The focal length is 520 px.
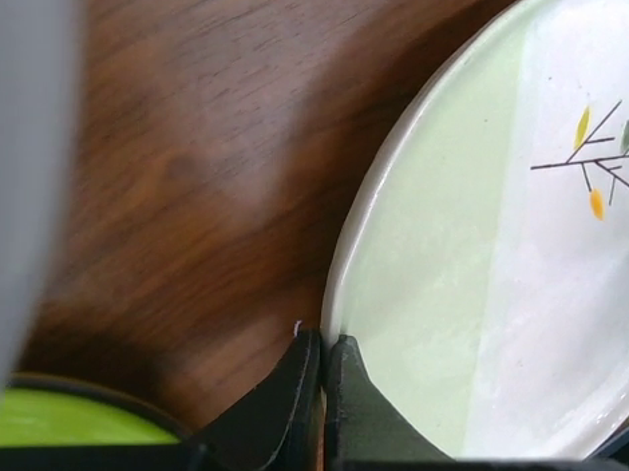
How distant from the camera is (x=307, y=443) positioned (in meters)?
0.08

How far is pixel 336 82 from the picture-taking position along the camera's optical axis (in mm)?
147

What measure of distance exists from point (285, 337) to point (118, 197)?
0.07 meters

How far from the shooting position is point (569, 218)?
0.17 meters

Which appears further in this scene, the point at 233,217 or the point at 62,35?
the point at 233,217

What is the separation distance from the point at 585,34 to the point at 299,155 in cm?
9.0

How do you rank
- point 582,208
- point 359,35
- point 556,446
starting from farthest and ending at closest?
point 556,446 → point 582,208 → point 359,35

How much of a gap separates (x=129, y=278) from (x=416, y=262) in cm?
8.3

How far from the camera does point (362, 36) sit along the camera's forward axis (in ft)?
0.47

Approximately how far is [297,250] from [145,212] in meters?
0.05

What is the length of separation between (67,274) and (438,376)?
12.0cm

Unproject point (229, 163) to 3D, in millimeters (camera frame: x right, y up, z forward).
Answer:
(-23, 19, 145)

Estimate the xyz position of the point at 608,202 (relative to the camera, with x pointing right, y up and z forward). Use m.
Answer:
(0.103, 0.012, 0.175)

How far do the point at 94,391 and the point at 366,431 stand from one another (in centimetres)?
9.2

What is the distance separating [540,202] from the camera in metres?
0.16

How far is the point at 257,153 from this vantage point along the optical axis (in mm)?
147

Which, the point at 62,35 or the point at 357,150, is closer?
the point at 62,35

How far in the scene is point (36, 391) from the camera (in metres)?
0.13

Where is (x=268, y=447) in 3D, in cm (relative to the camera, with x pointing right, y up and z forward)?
(-0.6, -2.9, 7.1)

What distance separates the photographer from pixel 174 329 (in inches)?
6.26

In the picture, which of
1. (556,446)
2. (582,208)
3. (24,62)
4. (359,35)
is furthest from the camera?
(556,446)

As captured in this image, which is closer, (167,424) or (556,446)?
(167,424)

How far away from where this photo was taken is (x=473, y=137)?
15.0 cm
